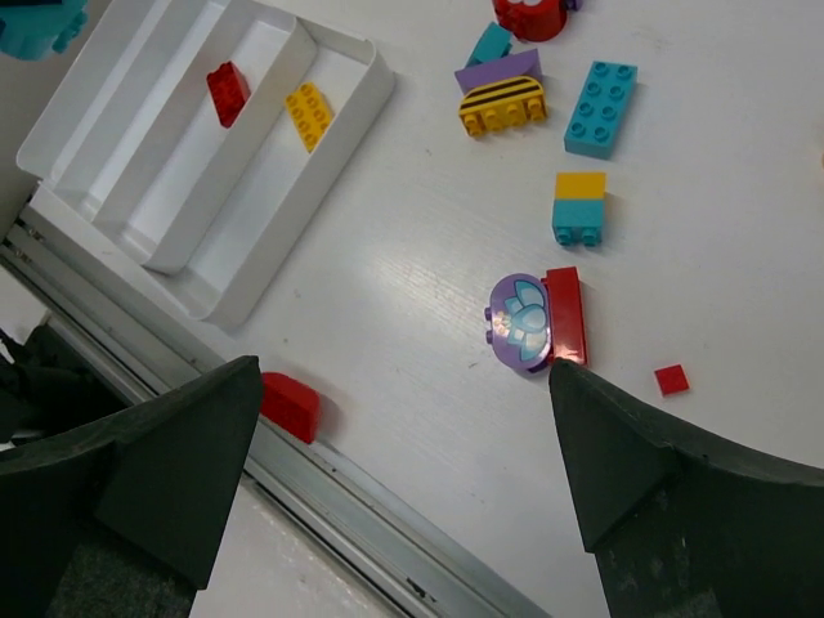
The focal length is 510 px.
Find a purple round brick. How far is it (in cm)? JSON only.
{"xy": [523, 322], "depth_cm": 32.5}
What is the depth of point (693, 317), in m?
0.32
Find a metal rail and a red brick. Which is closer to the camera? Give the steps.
Metal rail: pixel (335, 509), depth ≈ 38.4 cm
Red brick: pixel (564, 317), depth ≈ 31.7 cm
Depths: 31.7 < 38.4
Answer: red brick
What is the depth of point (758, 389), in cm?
29.9
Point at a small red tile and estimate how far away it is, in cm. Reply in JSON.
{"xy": [668, 379], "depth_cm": 31.1}
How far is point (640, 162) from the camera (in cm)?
35.2
